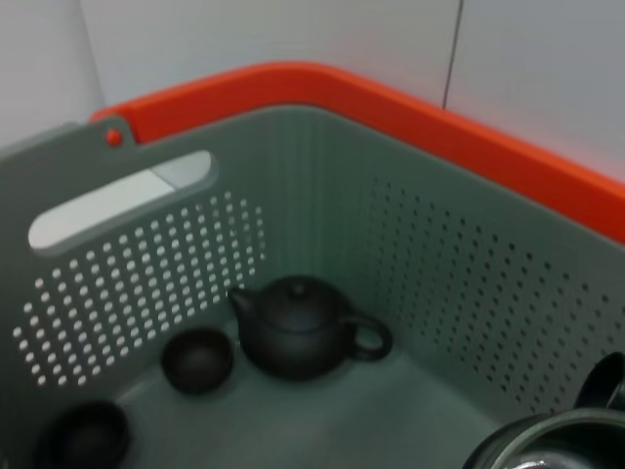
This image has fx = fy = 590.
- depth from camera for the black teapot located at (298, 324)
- about 400 mm
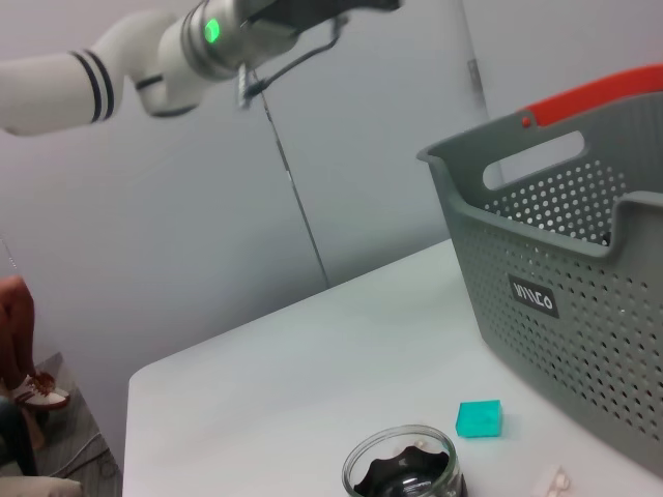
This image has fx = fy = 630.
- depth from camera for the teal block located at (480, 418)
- about 501 mm
